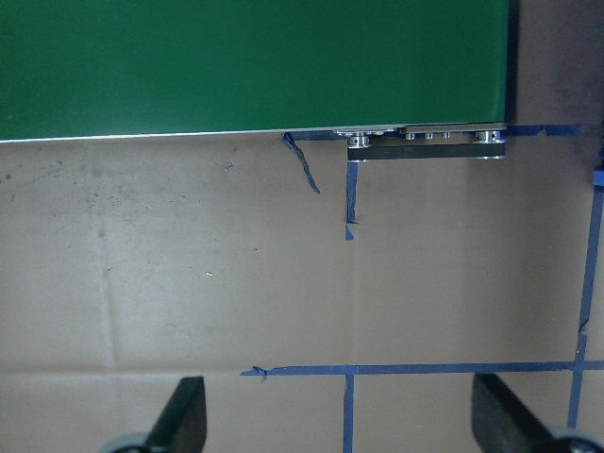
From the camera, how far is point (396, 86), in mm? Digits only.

338

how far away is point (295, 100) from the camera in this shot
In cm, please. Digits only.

34.0

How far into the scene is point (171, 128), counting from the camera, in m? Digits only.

0.343

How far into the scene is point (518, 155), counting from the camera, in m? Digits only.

0.417

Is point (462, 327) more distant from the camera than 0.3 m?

yes

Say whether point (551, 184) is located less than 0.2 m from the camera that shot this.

no

